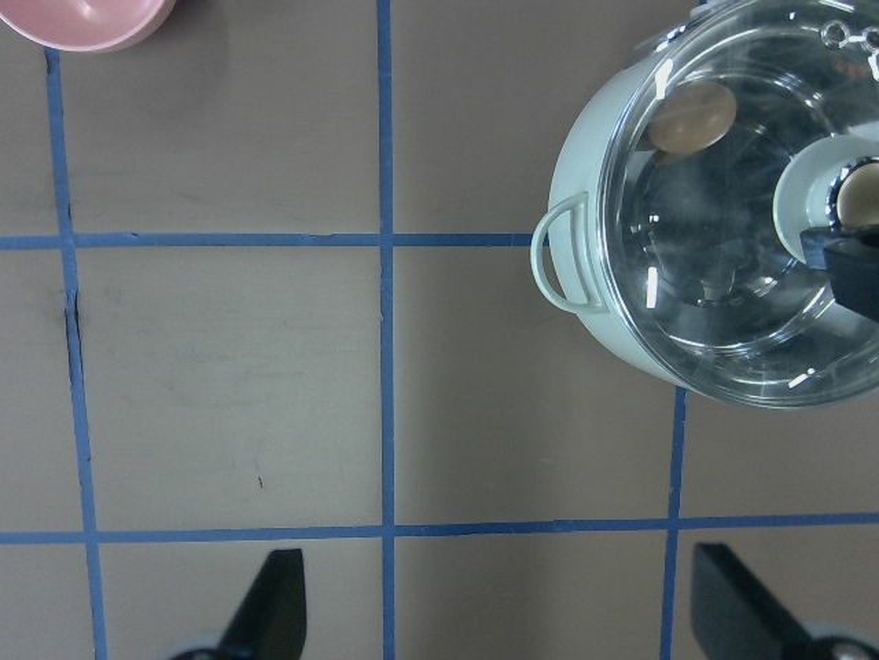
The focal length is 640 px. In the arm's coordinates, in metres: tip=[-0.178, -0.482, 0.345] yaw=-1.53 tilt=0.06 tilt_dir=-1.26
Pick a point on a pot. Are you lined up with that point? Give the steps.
Pot: pixel (709, 223)
Going straight down, the gripper lands at: (438, 362)
Error right in the picture ≈ 0.196 m
Error up in the picture ≈ 0.102 m
Picture right, in the arm's axes = (cos(yaw), sin(yaw)) = (cos(-1.53), sin(-1.53)) = (0.041, -0.999)
Picture up, in the arm's axes = (-sin(yaw), cos(yaw)) = (0.999, 0.041)
Move = error right × picture right + error up × picture up = 0.196 × (0.041, -0.999) + 0.102 × (0.999, 0.041) = (0.110, -0.192) m
Target = tip + move = (-0.178, -0.482) + (0.110, -0.192) = (-0.068, -0.674) m
Distance to move = √(0.110² + (-0.192)²) = 0.221 m
Lined up (within 0.02 m)? 0.221 ≥ 0.02, so no
